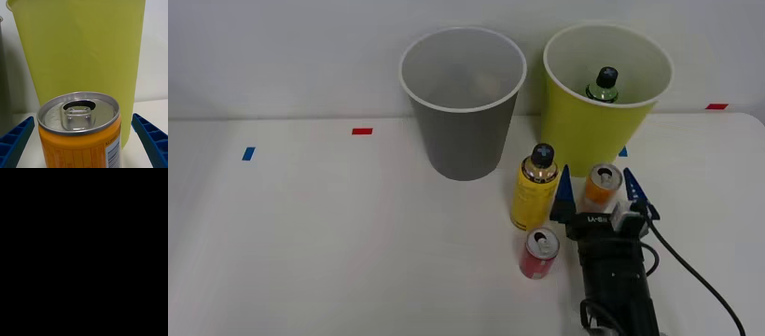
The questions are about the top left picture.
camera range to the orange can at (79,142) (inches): 3
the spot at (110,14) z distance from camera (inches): 5
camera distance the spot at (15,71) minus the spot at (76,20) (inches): 8
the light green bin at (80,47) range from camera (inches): 6
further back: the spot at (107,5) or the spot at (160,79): spot at (160,79)
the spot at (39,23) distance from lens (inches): 6
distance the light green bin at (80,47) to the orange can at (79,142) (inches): 4
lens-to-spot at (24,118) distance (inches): 14
